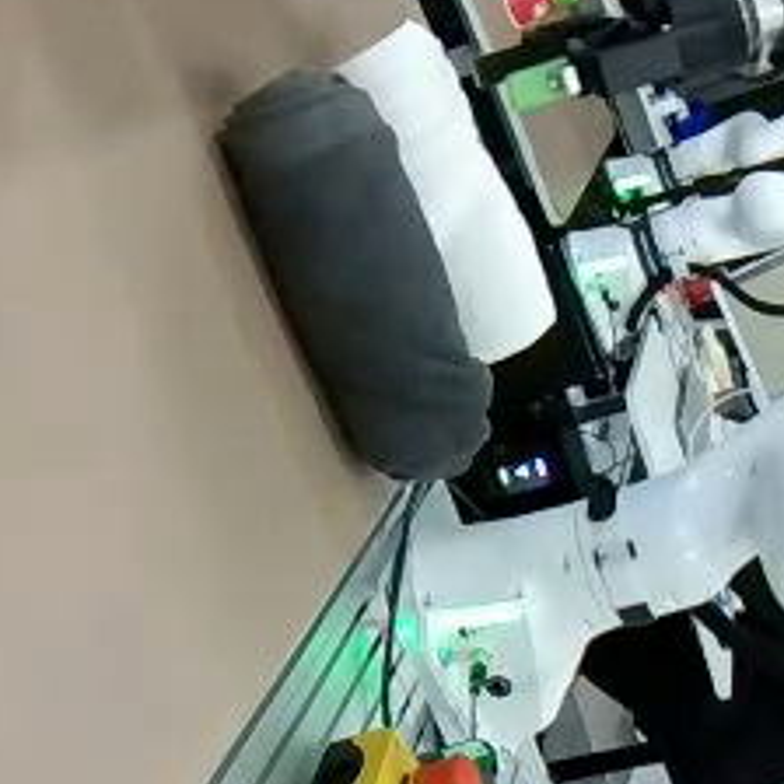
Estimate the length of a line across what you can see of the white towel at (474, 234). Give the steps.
Actual size ≈ 20.7 cm
Edge pixels: (384, 40), (526, 345)
Size in pixels = √((526 - 384)² + (345 - 40)²) = 336 px
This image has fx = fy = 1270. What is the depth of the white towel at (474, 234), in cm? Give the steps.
Depth = focal length × actual size / size in pixels = 1270 × 20.7 / 336 = 78.2 cm
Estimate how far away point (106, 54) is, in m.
0.516
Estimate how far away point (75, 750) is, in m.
0.387
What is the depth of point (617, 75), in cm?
69.4
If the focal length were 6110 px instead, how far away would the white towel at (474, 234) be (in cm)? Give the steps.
Depth = focal length × actual size / size in pixels = 6110 × 20.7 / 336 = 376.4 cm
